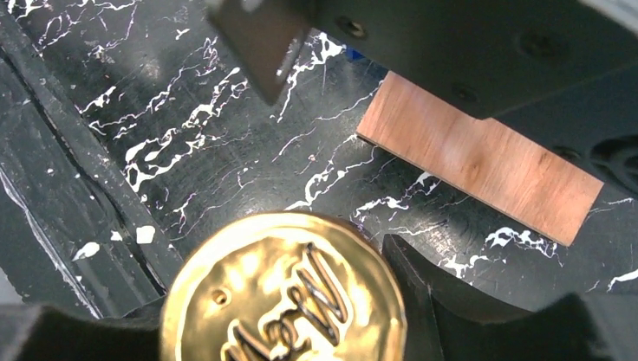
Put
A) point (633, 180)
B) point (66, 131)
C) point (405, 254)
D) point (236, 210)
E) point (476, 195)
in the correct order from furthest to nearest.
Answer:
1. point (66, 131)
2. point (236, 210)
3. point (476, 195)
4. point (405, 254)
5. point (633, 180)

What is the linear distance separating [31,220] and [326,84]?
327 millimetres

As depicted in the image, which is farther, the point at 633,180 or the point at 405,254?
the point at 405,254

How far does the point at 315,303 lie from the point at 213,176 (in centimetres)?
32.4

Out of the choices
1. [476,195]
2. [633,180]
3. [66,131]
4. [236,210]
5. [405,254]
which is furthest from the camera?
[66,131]

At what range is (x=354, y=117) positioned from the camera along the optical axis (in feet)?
1.198

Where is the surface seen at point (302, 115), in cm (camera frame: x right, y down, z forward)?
(-1.5, -6.3, 37.0)

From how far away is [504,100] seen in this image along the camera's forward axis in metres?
0.060

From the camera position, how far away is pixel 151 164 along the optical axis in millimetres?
381

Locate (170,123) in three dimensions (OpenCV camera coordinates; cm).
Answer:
(-14.8, -5.7, 38.2)

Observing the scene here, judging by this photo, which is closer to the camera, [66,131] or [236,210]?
[236,210]

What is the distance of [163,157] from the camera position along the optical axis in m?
0.381

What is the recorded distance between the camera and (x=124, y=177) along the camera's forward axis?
0.385 metres

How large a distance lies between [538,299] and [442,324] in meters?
0.343

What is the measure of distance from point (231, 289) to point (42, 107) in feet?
1.436

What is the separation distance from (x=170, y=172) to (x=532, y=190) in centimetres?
34.6

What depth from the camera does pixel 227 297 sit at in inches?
2.68

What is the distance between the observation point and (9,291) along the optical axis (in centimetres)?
38.5

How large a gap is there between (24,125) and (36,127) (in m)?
0.013

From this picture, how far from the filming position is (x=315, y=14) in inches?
2.62

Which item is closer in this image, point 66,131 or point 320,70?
point 320,70

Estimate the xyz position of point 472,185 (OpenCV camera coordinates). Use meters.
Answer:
(0.141, 0.005, 0.338)

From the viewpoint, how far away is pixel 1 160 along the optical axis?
0.398 meters
